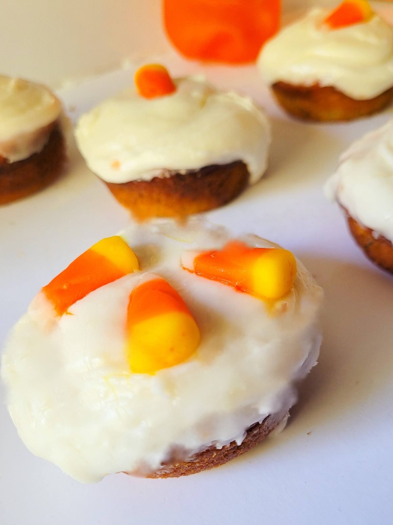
**longest dimension the orange candy corn piece on frosting at (246, 268)
Answer in centimetres. Use a full sentence.**
In real life, the orange candy corn piece on frosting at (246, 268) is about 2.2 cm long.

**What distance separates the orange candy corn piece on frosting at (246, 268) from the camera, in centimetres? Use a full sentence.**
From where the picture was taken, the orange candy corn piece on frosting at (246, 268) is about 15.3 cm away.

